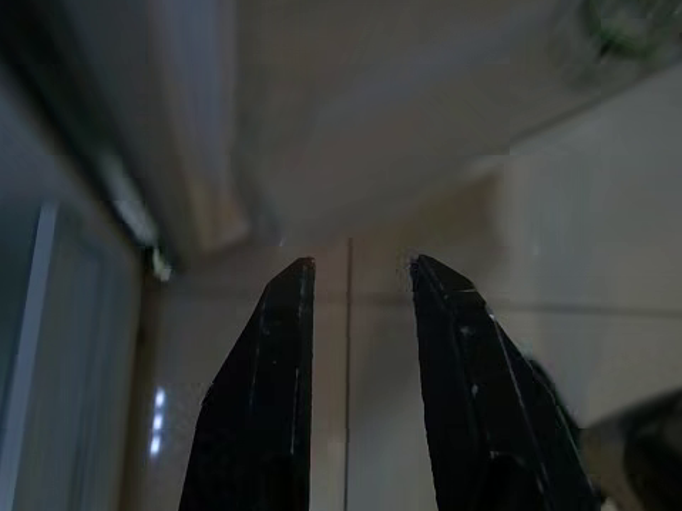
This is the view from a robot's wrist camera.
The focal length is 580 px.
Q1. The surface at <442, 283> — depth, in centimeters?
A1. 9.6 centimeters.

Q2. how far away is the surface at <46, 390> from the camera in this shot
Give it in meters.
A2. 0.398 meters.

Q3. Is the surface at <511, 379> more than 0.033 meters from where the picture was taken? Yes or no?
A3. Yes.

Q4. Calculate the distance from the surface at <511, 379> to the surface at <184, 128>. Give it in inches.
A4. 9.2 inches.

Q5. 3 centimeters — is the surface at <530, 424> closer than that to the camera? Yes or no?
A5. No.

